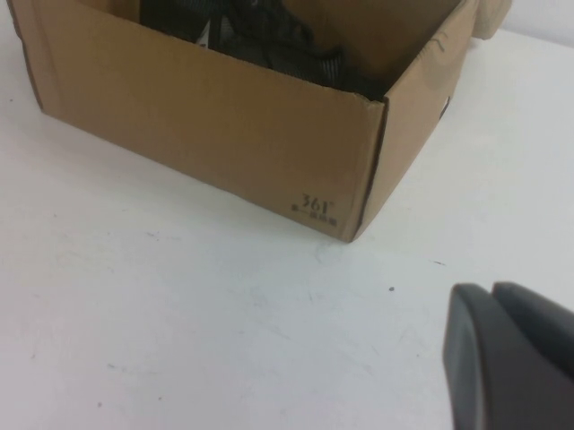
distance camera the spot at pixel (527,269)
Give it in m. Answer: The camera is 0.421 m from the spot at pixel (527,269).
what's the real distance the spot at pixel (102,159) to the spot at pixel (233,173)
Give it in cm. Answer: It comes to 11.0 cm.
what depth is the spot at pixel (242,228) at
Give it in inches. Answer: 16.2 in, roughly.
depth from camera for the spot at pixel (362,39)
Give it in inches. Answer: Around 21.5 in.
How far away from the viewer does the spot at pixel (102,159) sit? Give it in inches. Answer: Close to 17.8 in.
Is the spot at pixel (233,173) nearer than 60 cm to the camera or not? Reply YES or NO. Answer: YES.
